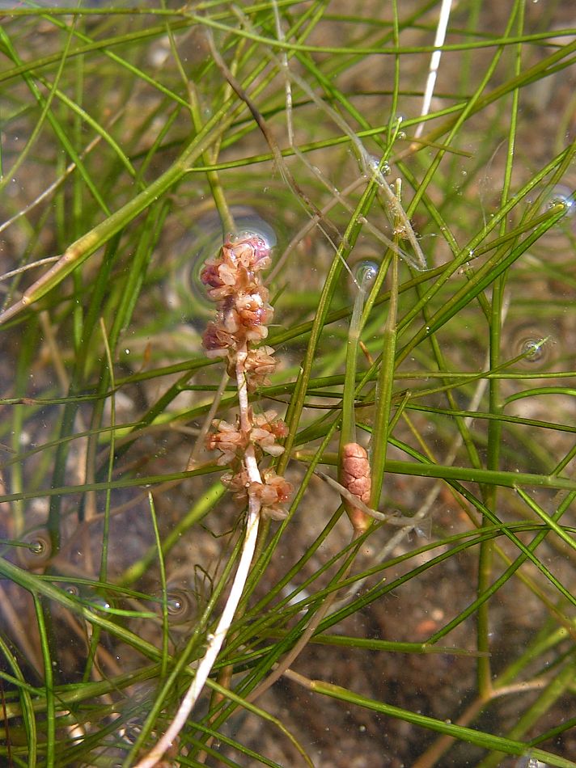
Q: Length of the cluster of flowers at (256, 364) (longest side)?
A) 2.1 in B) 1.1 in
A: B)
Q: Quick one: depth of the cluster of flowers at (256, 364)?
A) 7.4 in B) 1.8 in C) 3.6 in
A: C)
